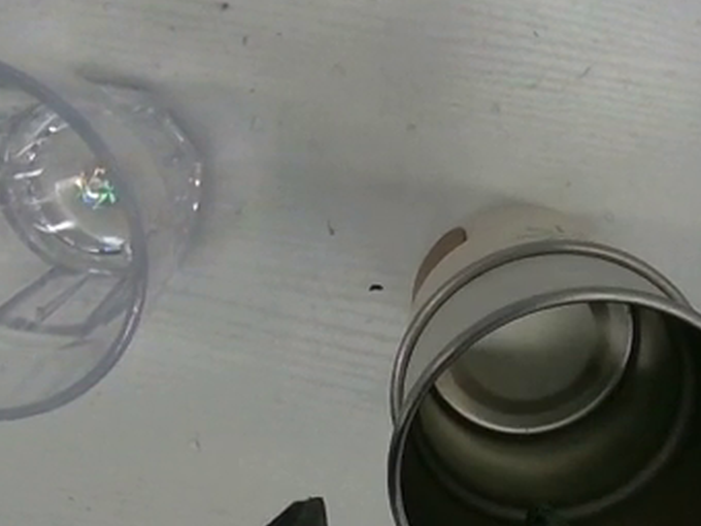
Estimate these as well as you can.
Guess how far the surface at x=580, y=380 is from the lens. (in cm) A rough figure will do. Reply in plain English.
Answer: Seen from the camera, the surface at x=580, y=380 lies at a depth of 22 cm.
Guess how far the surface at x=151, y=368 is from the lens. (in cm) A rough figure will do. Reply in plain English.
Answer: Seen from the camera, the surface at x=151, y=368 lies at a depth of 28 cm.
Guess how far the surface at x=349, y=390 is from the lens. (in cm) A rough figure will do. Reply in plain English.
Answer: Seen from the camera, the surface at x=349, y=390 lies at a depth of 28 cm.
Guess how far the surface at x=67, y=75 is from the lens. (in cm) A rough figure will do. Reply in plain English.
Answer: Seen from the camera, the surface at x=67, y=75 lies at a depth of 25 cm.
